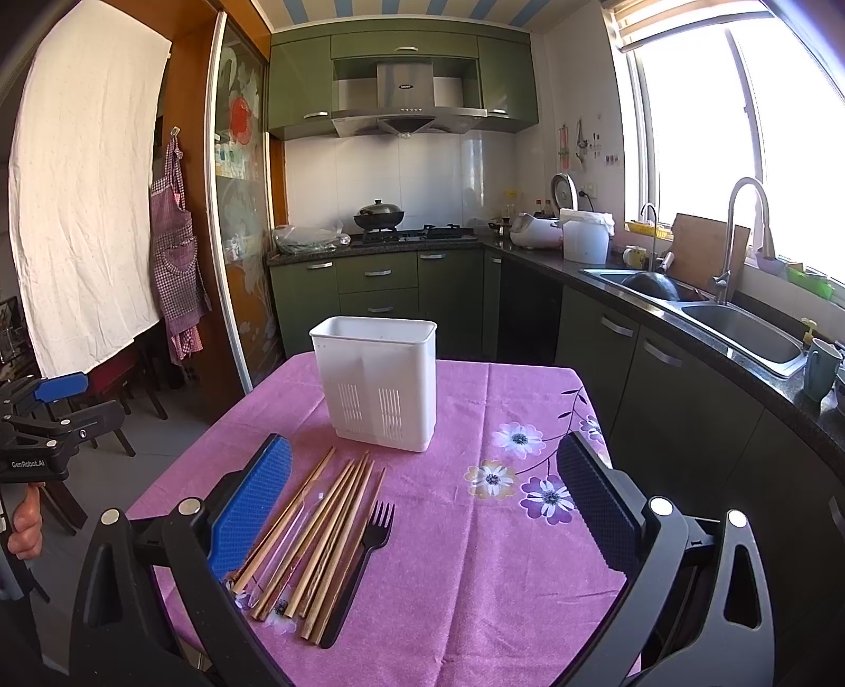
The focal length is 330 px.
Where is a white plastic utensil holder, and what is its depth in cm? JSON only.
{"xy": [378, 383], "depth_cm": 36.5}
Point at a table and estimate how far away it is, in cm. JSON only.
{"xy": [476, 555], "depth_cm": 25.9}
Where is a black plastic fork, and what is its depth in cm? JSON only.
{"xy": [365, 560], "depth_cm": 25.4}
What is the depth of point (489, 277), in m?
1.815
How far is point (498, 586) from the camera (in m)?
0.227
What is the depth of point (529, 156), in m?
1.907
